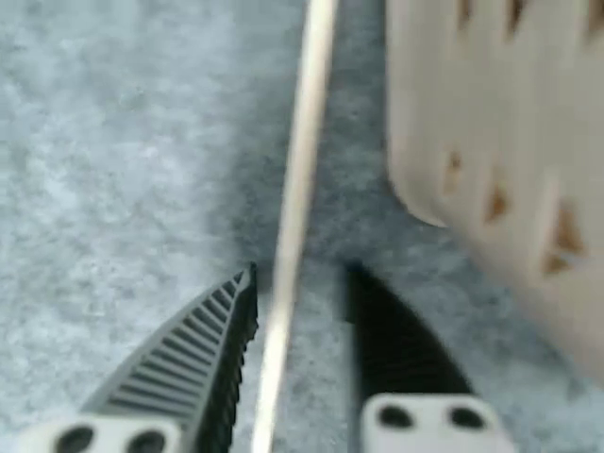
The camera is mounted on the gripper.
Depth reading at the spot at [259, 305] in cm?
~12.2 cm.
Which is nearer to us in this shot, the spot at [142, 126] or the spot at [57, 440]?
The spot at [57, 440].
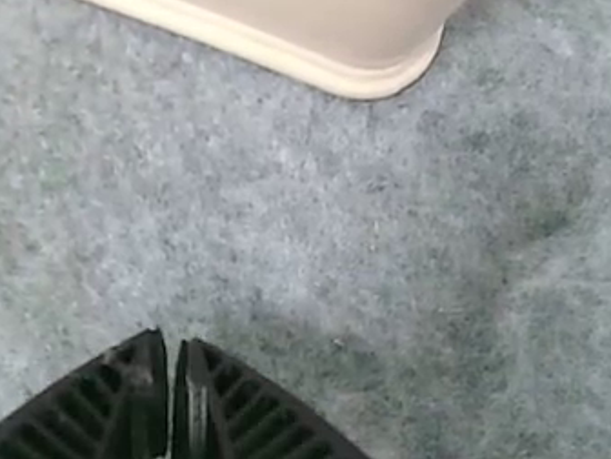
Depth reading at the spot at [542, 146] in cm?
~18.2 cm.
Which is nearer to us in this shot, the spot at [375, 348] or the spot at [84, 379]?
The spot at [84, 379].
